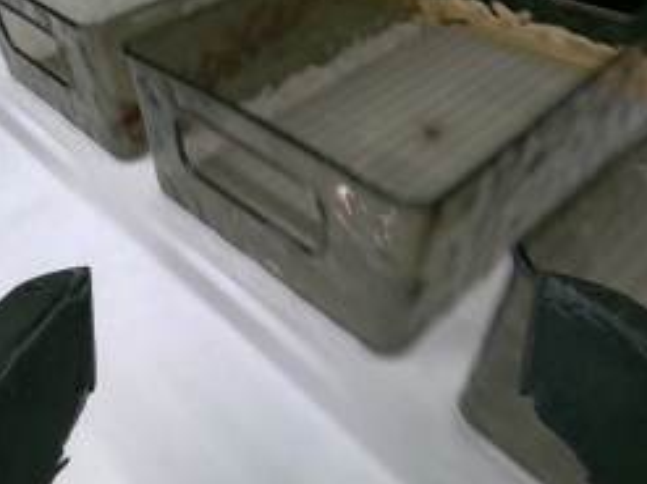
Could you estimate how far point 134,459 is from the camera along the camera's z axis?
0.604 ft

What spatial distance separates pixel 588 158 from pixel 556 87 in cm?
9.9

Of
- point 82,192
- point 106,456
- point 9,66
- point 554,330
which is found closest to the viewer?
point 554,330

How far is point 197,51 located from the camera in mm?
262

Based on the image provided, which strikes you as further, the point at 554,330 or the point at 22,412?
the point at 554,330

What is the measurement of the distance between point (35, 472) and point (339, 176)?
0.124m

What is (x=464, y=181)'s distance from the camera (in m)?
0.168

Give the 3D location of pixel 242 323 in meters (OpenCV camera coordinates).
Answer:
(-0.033, 0.032, 0.225)

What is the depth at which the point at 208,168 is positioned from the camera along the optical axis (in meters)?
0.241

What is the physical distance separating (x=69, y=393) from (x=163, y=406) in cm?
13.0

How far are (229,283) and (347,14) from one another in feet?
0.599

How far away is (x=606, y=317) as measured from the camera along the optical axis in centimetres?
8.2

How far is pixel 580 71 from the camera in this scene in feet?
1.179

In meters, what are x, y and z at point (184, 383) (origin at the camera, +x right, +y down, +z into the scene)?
(-0.052, 0.052, 0.205)

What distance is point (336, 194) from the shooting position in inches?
7.07

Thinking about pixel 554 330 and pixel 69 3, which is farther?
pixel 69 3

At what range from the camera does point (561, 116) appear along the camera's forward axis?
20.1 cm

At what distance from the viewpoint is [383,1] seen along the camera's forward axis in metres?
0.352

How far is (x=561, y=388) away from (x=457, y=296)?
0.142 meters

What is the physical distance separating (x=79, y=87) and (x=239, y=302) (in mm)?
145

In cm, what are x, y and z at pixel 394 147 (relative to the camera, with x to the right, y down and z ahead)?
(3.6, -4.9, 30.6)

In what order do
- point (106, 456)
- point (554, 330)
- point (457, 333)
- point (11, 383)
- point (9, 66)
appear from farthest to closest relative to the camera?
point (9, 66)
point (457, 333)
point (106, 456)
point (554, 330)
point (11, 383)

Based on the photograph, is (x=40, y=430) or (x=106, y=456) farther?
(x=106, y=456)
